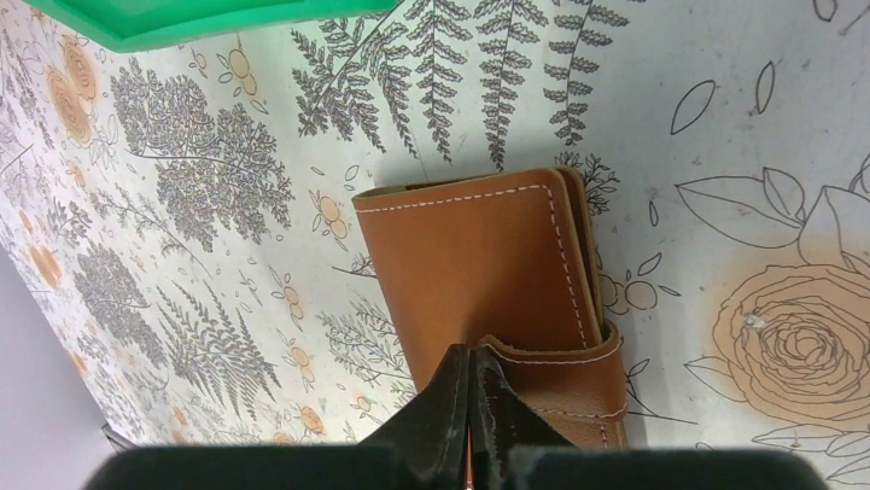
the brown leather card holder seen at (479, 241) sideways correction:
right by 0.2 cm
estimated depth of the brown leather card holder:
13.2 cm
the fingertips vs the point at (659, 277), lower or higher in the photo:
lower
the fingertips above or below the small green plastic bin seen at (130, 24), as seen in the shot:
below
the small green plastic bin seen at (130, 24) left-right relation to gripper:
left
